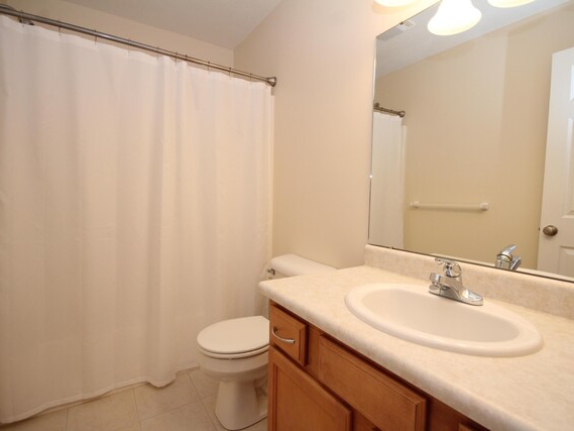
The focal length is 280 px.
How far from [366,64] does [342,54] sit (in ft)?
0.62

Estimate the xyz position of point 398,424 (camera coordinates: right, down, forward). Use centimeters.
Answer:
(23, 43, 57)

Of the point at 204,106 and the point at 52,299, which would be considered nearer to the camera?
the point at 52,299

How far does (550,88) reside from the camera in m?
0.80

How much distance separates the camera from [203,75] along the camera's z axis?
1.73 metres

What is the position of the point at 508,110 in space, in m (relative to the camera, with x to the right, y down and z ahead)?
(0.72, -0.34, 0.88)

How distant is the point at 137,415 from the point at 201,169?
4.55 feet

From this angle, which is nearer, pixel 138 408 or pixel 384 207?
pixel 384 207

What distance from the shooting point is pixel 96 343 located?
1.56 m

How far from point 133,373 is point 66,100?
5.09 feet

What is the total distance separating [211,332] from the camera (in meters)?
1.47

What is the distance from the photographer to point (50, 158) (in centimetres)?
140

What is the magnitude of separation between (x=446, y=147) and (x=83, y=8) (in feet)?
8.12

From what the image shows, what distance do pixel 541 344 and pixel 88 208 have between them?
186 centimetres

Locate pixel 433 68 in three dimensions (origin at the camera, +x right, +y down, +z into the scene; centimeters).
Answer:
(59, -59, 109)

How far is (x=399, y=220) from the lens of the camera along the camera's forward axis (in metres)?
1.20

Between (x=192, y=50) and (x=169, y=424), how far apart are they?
2.60 m

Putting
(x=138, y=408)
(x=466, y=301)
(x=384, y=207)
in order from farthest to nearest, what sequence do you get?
(x=138, y=408) > (x=384, y=207) > (x=466, y=301)

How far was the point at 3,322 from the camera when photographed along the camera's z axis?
4.41 feet

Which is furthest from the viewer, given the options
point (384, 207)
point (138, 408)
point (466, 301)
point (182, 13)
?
point (182, 13)

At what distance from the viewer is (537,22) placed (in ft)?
2.72

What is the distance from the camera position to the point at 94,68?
1.47m
